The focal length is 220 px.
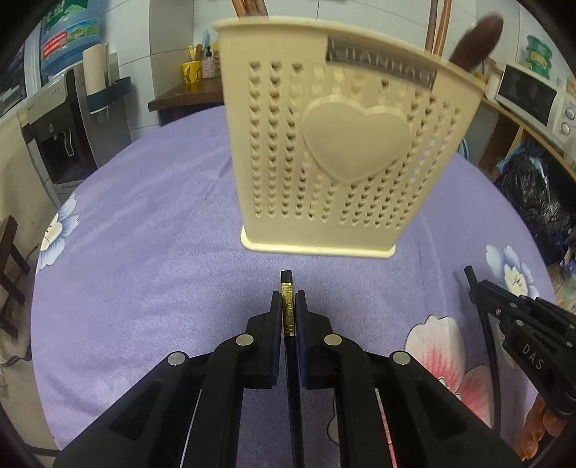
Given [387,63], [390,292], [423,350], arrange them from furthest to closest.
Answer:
[390,292] → [423,350] → [387,63]

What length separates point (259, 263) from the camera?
167mm

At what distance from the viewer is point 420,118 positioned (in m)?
0.09

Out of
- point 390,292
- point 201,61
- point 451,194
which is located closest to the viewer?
point 390,292

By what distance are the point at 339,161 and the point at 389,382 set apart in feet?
0.35

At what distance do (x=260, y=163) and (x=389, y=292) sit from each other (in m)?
0.13

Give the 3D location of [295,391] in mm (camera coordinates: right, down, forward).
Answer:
(4, 80, 98)

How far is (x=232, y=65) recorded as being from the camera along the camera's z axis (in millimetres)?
72

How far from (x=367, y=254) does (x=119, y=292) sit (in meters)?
0.21

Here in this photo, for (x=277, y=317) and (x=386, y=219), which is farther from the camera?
(x=386, y=219)

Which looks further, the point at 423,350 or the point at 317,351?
the point at 423,350

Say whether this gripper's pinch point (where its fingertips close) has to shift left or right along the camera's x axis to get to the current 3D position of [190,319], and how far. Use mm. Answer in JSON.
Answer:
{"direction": "left", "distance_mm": 66}

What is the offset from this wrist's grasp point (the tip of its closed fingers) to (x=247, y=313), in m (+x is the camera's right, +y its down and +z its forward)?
(-0.027, 0.013, 0.011)

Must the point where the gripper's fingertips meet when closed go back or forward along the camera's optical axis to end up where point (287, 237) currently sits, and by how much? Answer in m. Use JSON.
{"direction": "forward", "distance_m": 0.039}

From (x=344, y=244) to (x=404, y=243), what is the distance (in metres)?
0.07

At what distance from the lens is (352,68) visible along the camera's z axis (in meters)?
0.07

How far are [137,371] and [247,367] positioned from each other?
0.342 feet

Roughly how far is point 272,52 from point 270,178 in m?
0.07

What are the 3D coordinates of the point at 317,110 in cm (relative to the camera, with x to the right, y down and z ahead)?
(1.4, -6.1, 9.0)

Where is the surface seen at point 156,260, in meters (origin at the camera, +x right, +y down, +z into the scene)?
(-0.109, 0.016, 0.159)

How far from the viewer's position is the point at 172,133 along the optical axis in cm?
30.7

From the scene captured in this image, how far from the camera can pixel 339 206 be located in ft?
0.46

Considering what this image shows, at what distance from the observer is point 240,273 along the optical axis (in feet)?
0.53

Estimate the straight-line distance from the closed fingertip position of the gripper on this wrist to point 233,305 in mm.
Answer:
41

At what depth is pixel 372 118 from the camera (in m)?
0.09

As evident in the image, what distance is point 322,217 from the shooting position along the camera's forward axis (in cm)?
15.1

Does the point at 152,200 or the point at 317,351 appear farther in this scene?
the point at 152,200
